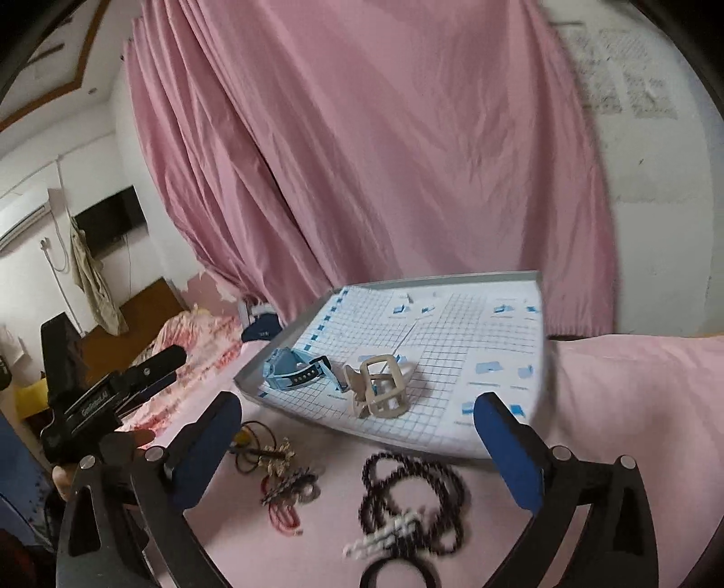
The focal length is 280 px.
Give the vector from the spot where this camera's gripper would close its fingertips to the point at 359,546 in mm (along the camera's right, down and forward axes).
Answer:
(0, 120, 11)

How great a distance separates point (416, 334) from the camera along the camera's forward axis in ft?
1.08

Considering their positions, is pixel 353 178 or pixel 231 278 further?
pixel 231 278

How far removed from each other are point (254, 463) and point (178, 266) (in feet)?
7.58

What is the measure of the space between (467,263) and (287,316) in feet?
1.88

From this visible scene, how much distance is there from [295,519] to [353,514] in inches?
1.99

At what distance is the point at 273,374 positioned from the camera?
32.5 centimetres

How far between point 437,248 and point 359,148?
37.8cm

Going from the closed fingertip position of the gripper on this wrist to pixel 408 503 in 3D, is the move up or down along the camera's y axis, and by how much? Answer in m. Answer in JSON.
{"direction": "down", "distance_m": 0.099}

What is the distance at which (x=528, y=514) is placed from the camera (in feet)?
0.39

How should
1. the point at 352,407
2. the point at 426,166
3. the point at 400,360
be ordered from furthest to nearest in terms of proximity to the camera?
the point at 426,166 → the point at 400,360 → the point at 352,407

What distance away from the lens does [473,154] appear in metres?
0.54

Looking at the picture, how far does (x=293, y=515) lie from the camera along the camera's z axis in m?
0.18

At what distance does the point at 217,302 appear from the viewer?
6.118 feet

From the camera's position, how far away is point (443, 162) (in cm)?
59.7

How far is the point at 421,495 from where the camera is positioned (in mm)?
166

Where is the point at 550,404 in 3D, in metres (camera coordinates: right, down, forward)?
(0.156, 0.072, 0.176)

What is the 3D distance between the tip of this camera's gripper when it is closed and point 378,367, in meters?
0.18

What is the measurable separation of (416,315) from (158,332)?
2465mm

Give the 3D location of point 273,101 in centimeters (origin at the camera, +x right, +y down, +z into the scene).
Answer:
(-26.7, -67.5, 65.9)

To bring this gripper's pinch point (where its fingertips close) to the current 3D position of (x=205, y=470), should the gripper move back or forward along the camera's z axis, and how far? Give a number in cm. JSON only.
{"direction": "back", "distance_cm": 5.8}

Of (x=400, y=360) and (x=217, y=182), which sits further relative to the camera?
(x=217, y=182)

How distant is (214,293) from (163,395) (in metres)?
0.94

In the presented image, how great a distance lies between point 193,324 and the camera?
172.8 cm

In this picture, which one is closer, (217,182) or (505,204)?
(505,204)

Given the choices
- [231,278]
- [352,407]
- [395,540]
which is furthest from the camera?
[231,278]

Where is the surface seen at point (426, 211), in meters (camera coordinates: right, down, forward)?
(0.192, -0.287, 0.719)
